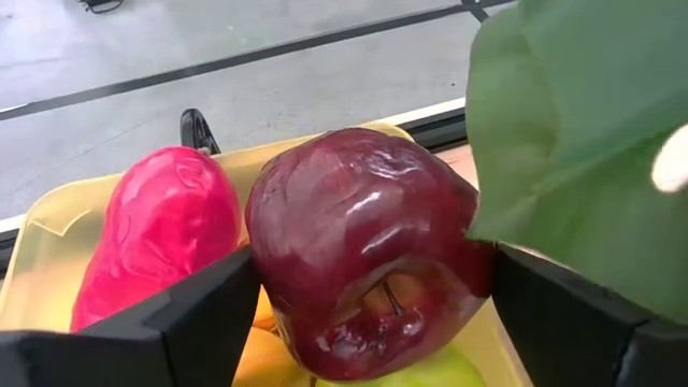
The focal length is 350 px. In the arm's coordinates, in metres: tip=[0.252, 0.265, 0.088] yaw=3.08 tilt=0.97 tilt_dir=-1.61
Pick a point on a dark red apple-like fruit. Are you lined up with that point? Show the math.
Dark red apple-like fruit: pixel (376, 273)
Going straight down, the gripper lands at: (378, 257)
Gap right in the picture ~ -0.002 m
Gap up in the picture ~ -0.016 m
Picture right, in the arm's axes = (cos(yaw), sin(yaw)) = (cos(3.08), sin(3.08)) = (-0.998, 0.062)
Picture up, in the arm's axes = (-sin(yaw), cos(yaw)) = (-0.062, -0.998)
Move = gap right * picture right + gap up * picture up = -0.002 * (-0.998, 0.062) + (-0.016) * (-0.062, -0.998) = (0.003, 0.016) m
Goal = tip + move = (0.252, 0.265) + (0.003, 0.016) = (0.255, 0.281) m
Length of the move = sqrt(0.003**2 + 0.016**2) = 0.016 m
Lined up (within 0.02 m)? 0.016 < 0.02, so yes
